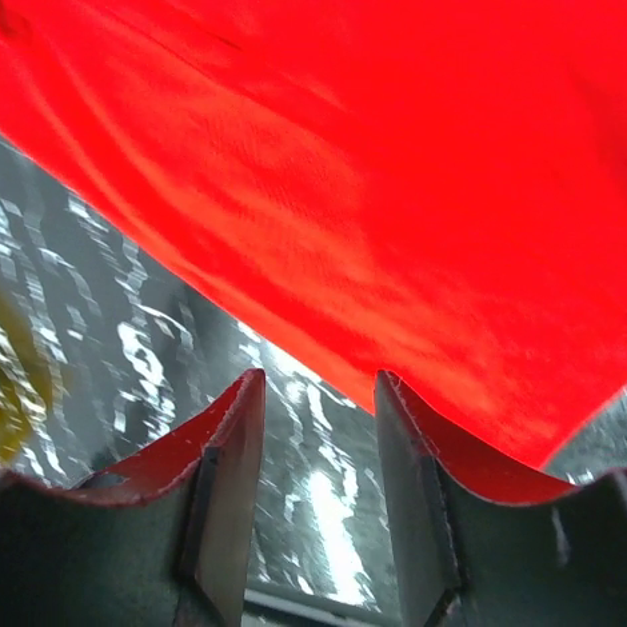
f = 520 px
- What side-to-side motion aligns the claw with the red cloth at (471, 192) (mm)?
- right by 61 mm
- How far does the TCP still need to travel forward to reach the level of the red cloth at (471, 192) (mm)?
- 89 mm
